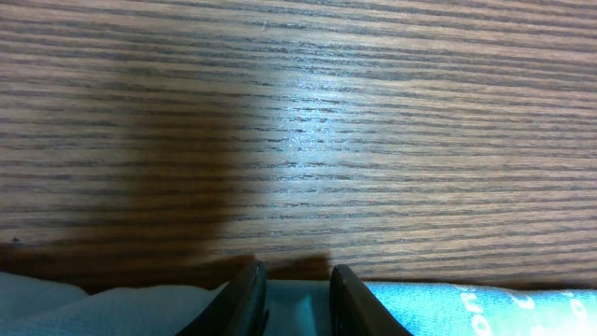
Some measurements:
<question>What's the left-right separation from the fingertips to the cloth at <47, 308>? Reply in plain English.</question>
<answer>With respect to the gripper tips, the lateral displacement of the cloth at <47, 308> is 7 cm left.</answer>
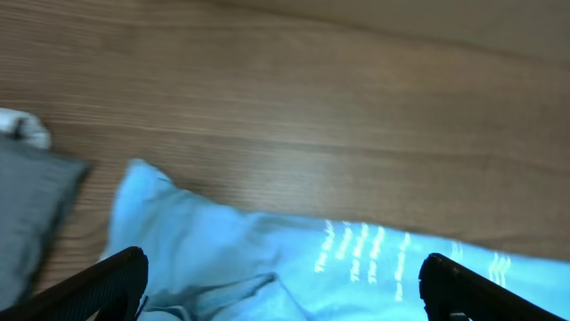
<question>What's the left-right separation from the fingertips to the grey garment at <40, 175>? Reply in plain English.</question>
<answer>With respect to the gripper tips, the lateral displacement of the grey garment at <40, 175> is 20 cm left.</answer>
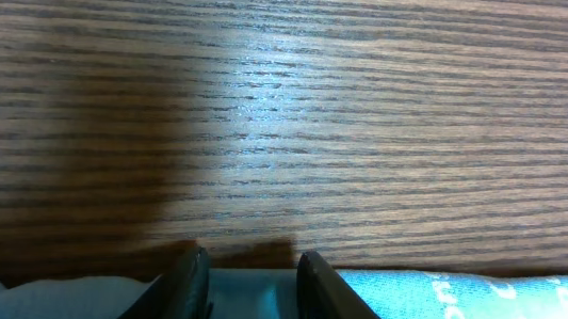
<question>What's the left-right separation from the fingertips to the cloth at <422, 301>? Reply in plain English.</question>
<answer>With respect to the gripper tips, the lateral displacement of the cloth at <422, 301> is 5 cm right.</answer>
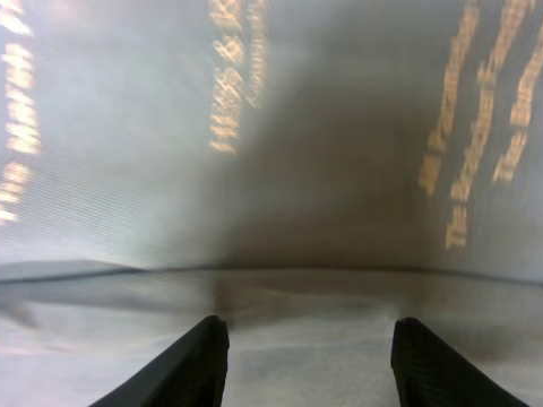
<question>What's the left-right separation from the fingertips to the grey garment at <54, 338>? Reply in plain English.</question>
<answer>With respect to the gripper tips, the lateral displacement of the grey garment at <54, 338> is 9 cm left.</answer>
